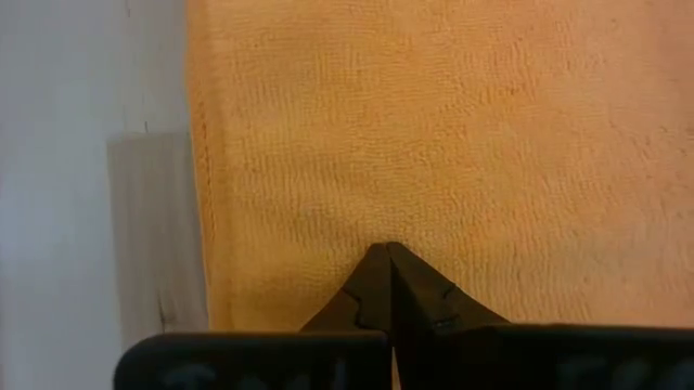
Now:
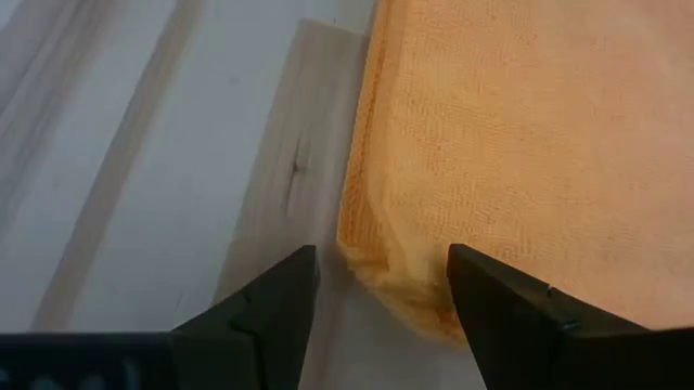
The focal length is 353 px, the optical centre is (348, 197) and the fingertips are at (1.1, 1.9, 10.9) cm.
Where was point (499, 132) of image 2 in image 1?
[367, 167]
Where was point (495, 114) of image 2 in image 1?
[357, 148]
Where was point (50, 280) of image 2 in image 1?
out of view
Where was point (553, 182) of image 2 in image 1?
[443, 207]
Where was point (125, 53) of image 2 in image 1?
out of view
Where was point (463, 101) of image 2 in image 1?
[314, 147]
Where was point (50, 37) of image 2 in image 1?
out of view
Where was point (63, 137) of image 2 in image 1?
out of view
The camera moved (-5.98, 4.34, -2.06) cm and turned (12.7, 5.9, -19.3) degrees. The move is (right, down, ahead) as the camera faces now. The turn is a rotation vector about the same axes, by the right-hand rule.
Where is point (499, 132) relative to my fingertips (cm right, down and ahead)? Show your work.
Same point in image 1: (367, 167)
Lens distortion: small
Without the rotation = (367, 167) rotated by (-12.7, -5.9, 19.3) degrees = (327, 246)
Disparity in x = 327 - 499 = -172 px
Pixels from centre = 327 - 348 = -21 px
Depth = (focal length * move right - pixels from centre * move ahead) / disparity = (353 * (-5.98) - (-21) * (-2.06)) / (-172) = (-2110.94 - 43.26) / (-172) = -2154.2 / (-172) = 12.5 cm
Right of the camera = (x - centre x) * depth / focal length = (499 - 348) * 12.5 / 353 = 5.3 cm
Down from the camera = (y - centre y) * depth / focal length = (132 - 197) * 12.5 / 353 = -2.3 cm
Offset = (right, down, depth) - fingertips = (5.3, -2.3, 12.5) - (1.1, 1.9, 10.9) = (4.2, -4.2, 1.6) cm
Would closing now pinch that exact spot? no
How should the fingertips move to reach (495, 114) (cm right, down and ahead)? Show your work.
Same point in image 1: (357, 148)
Lens distortion: small
Without the rotation = (357, 148) rotated by (-12.7, -5.9, 19.3) degrees = (324, 225)
Disparity in x = 324 - 495 = -171 px
Pixels from centre = 324 - 348 = -24 px
Depth = (focal length * move right - pixels from centre * move ahead) / disparity = (353 * (-5.98) - (-24) * (-2.06)) / (-171) = (-2110.94 - 49.44) / (-171) = -2160.38 / (-171) = 12.6 cm
Right of the camera = (x - centre x) * depth / focal length = (495 - 348) * 12.6 / 353 = 5.2 cm
Down from the camera = (y - centre y) * depth / focal length = (114 - 197) * 12.6 / 353 = -3.0 cm
Offset = (right, down, depth) - fingertips = (5.2, -3.0, 12.6) - (1.1, 1.9, 10.9) = (4.1, -4.9, 1.7) cm
Would closing now pinch that exact spot? no
